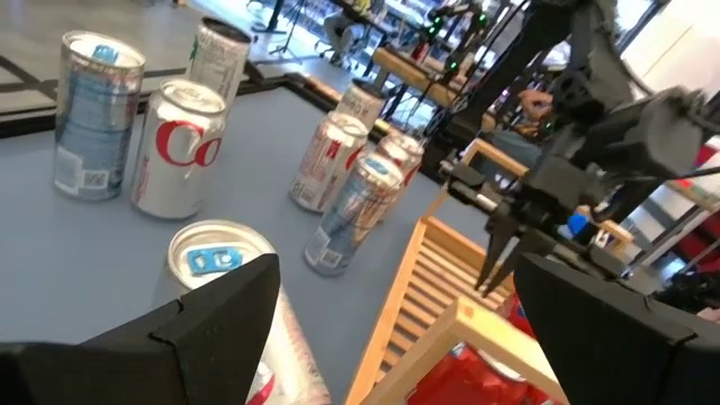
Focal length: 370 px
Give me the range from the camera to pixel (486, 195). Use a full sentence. The camera sees pixel (486, 195) at a depth of 0.403 metres.
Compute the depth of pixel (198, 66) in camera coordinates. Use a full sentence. Looking through the camera, pixel (198, 66) is about 0.386 metres away.
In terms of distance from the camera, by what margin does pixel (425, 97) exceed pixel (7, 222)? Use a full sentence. Seen from the camera, pixel (425, 97) lies further off than pixel (7, 222) by about 1.641 metres.
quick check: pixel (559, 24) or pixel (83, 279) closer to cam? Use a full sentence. Between pixel (559, 24) and pixel (83, 279), the lens is nearest to pixel (83, 279).
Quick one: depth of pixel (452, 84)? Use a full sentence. The estimated depth of pixel (452, 84) from the camera is 1.922 metres.
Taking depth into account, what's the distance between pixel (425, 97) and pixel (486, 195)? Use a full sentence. Pixel (486, 195) lies at a distance from pixel (425, 97) of about 1.623 metres.
